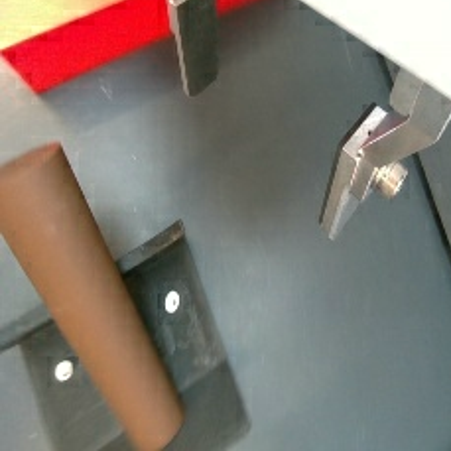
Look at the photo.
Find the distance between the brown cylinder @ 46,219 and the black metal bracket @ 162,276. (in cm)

approximately 10.6 centimetres

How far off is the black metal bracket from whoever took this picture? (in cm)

approximately 22.1 centimetres

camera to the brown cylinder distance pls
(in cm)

approximately 12.3 centimetres

